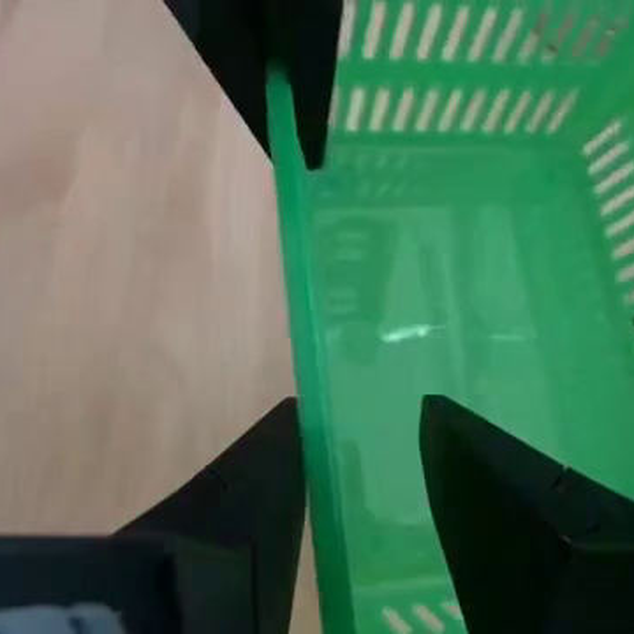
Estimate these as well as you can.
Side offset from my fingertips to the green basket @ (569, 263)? right by 8.1 centimeters
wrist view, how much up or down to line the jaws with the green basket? up by 0.5 centimeters
